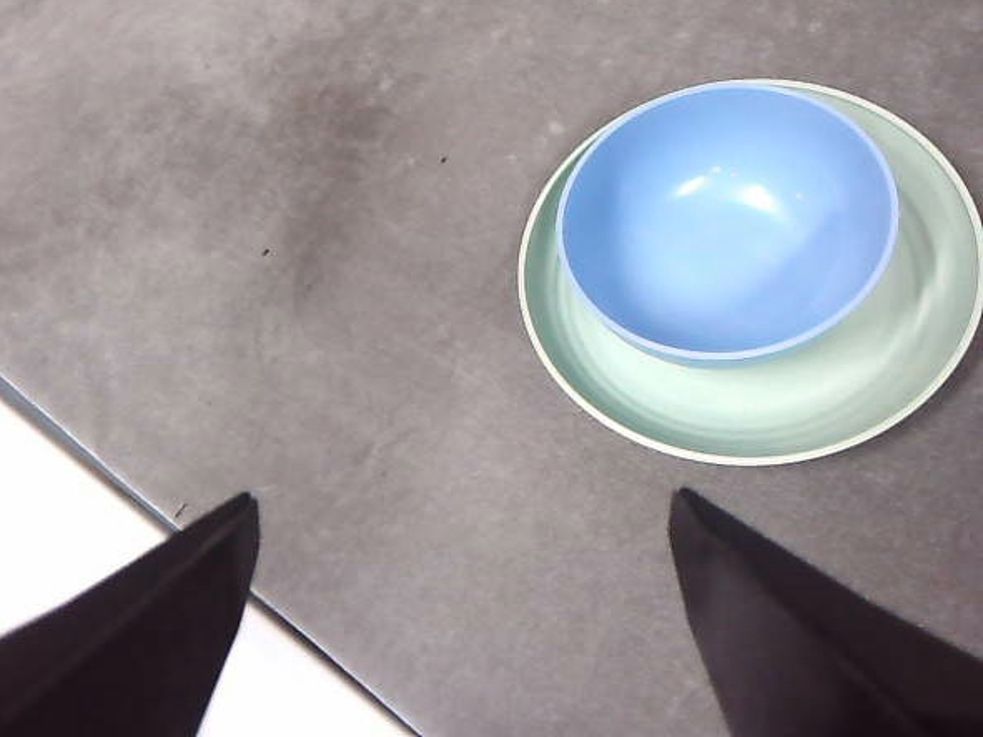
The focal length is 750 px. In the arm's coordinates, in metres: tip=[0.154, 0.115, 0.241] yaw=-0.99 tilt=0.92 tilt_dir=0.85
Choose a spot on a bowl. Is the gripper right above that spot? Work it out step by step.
Bowl: pixel (729, 213)
Spot straight below the gripper: (638, 660)
Gap right in the image ≈ 0.068 m
Gap up in the image ≈ 0.204 m
Image right, in the arm's axes = (cos(yaw), sin(yaw)) = (cos(-0.99), sin(-0.99)) = (0.549, -0.836)
Image up, in the arm's axes = (-sin(yaw), cos(yaw)) = (0.836, 0.549)
Move = gap right × image right + gap up × image up = 0.068 × (0.549, -0.836) + 0.204 × (0.836, 0.549) = (0.208, 0.055) m
New position = tip + move = (0.154, 0.115) + (0.208, 0.055) = (0.362, 0.170) m
Distance to move = √(0.208² + 0.055²) = 0.215 m
Lined up (within 0.02 m)? 0.215 ≥ 0.02, so no
